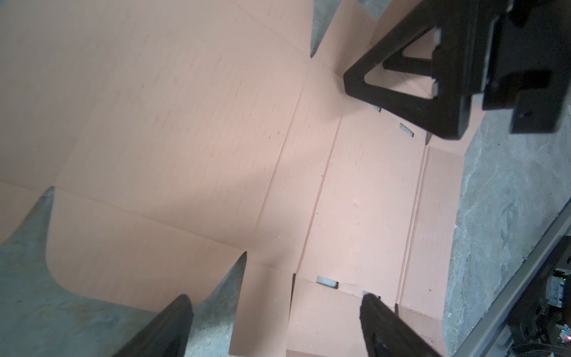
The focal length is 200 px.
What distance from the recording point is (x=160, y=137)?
4.52 inches

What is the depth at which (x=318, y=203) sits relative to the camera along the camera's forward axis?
0.492 ft

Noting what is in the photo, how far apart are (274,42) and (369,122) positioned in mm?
98

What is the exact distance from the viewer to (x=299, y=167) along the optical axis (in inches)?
5.73

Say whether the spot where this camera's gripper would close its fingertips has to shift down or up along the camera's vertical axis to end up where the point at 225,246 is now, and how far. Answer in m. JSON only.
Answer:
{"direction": "up", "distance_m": 0.018}

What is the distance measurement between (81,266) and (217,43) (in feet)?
0.462

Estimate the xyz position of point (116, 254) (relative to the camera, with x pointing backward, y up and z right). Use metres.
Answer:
(-0.105, -0.032, -0.084)

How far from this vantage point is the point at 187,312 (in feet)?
0.293

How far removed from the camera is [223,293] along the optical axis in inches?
4.83

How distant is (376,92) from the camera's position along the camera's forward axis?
5.24 inches

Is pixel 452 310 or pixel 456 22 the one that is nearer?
pixel 456 22

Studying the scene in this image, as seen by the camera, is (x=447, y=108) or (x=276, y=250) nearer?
(x=447, y=108)

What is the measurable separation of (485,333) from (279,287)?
0.833ft

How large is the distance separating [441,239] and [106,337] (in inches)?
10.78

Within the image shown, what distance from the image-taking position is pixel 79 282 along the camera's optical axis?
3.89 inches

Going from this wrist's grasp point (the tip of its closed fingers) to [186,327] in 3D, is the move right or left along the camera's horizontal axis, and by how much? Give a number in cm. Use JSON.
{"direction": "left", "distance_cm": 3.8}

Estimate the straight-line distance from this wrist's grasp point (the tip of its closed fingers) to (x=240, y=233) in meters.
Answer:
0.047

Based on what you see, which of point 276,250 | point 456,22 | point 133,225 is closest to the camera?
point 456,22

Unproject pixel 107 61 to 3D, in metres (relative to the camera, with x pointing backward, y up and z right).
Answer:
(-0.108, 0.065, -0.091)

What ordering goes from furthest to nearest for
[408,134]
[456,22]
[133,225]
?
[408,134] → [133,225] → [456,22]

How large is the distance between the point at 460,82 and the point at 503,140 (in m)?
0.266

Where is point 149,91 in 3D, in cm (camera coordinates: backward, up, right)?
(-11.4, 5.3, -7.2)

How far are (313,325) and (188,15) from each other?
0.210 m

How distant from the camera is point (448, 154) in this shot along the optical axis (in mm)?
212

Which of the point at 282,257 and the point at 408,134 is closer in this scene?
the point at 282,257

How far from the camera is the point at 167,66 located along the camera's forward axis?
118 mm

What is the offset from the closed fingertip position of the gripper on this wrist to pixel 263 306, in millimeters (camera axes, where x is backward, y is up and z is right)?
(-35, -20, -7)
